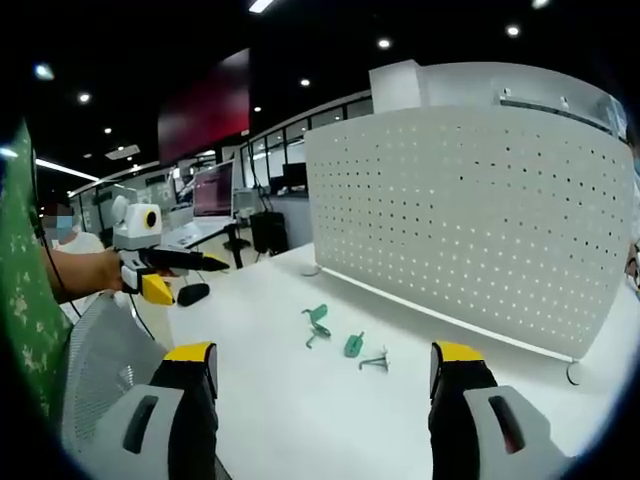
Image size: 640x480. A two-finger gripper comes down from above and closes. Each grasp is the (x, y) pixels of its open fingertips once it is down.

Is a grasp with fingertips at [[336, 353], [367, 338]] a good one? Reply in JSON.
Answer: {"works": false, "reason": "slips"}

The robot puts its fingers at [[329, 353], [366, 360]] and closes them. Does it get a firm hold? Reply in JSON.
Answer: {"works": false, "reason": "slips"}

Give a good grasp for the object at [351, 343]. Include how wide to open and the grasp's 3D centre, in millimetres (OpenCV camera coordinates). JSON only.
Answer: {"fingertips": [[341, 342], [365, 348]], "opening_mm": 41, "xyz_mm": [48, 158, 314]}

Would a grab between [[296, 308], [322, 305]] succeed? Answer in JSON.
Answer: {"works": false, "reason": "misses"}

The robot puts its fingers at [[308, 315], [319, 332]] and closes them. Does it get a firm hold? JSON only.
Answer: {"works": false, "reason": "finger_hits_object"}

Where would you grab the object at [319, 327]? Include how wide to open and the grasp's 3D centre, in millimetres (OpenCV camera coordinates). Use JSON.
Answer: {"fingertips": [[299, 326], [328, 321]], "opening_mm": 54, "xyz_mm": [-17, 140, 369]}

